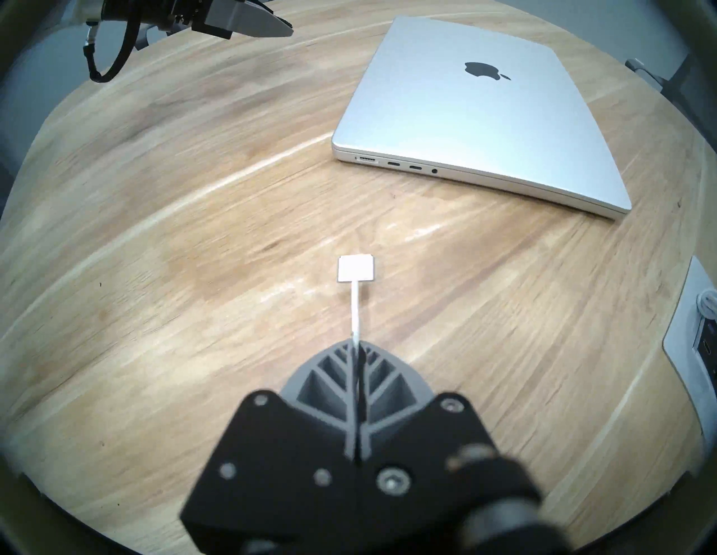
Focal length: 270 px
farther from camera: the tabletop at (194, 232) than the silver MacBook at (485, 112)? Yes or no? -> no
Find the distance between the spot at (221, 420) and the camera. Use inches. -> Depth: 4.7 inches.
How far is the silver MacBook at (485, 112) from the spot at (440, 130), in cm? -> It's about 5.0 centimetres.
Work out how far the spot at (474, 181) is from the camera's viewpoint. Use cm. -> About 17.7 centimetres.
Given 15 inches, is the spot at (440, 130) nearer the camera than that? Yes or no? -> yes
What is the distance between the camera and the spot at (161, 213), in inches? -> I'd say 7.0 inches.
